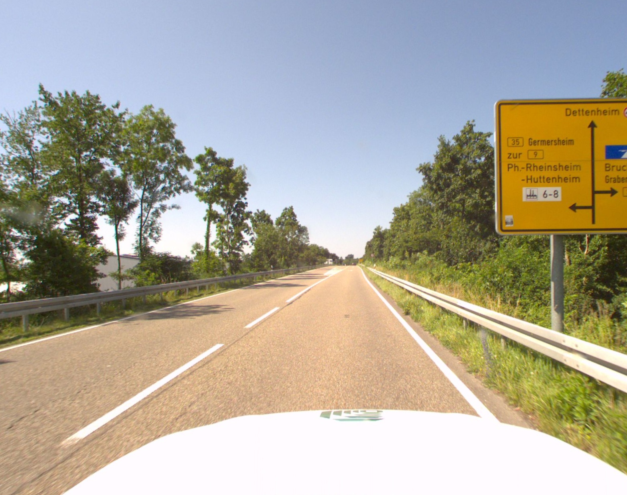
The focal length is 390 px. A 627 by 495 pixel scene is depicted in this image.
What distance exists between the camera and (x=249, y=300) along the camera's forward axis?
54.1 ft

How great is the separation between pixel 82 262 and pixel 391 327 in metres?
14.3

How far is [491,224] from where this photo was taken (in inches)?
279

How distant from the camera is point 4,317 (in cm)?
888

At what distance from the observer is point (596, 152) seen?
22.5 ft

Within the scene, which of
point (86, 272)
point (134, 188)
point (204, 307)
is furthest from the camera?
point (134, 188)

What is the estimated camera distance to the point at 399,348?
6.70 meters

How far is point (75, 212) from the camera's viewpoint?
26.0 meters

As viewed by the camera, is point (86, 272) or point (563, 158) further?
point (86, 272)

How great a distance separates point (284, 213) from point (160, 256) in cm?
5611

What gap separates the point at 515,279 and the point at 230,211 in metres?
42.0

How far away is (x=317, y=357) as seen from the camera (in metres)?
6.23

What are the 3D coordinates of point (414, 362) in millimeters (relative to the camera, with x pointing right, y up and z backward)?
(1555, -1732, -5714)

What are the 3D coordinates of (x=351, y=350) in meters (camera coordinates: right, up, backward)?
(0.70, -1.79, -6.65)

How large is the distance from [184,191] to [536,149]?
23670mm

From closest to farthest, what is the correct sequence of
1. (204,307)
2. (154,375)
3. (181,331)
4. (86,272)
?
1. (154,375)
2. (181,331)
3. (204,307)
4. (86,272)

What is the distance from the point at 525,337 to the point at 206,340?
19.7 feet

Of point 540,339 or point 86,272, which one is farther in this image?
point 86,272

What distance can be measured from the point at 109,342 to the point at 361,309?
23.6 ft

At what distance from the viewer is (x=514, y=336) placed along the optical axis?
16.2ft

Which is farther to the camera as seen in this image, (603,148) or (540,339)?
(603,148)

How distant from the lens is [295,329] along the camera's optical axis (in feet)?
29.4

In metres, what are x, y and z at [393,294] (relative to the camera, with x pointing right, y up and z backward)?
(3.36, -1.95, -15.65)
